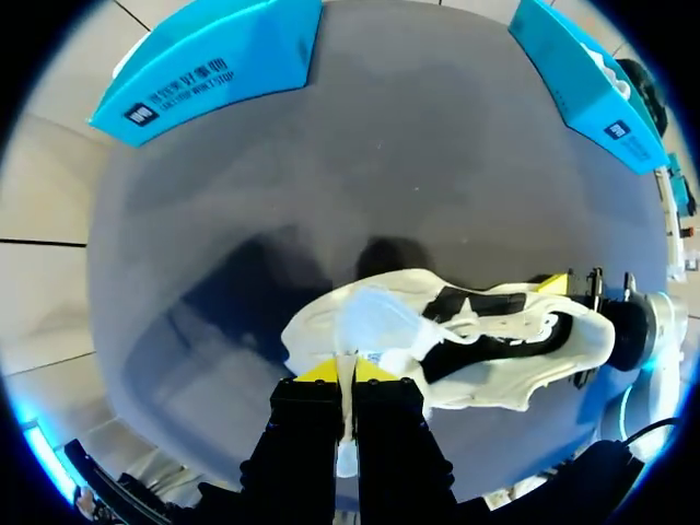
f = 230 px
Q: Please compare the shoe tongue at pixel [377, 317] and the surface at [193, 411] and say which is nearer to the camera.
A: Should be the shoe tongue at pixel [377, 317].
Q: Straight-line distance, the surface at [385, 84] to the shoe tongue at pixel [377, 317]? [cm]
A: It's about 27.0 centimeters.
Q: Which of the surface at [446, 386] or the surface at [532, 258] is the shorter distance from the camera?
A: The closer one is the surface at [446, 386].
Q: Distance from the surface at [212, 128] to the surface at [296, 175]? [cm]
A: About 16.8 centimeters, straight-line.
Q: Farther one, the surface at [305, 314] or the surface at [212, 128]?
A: Farther: the surface at [212, 128]
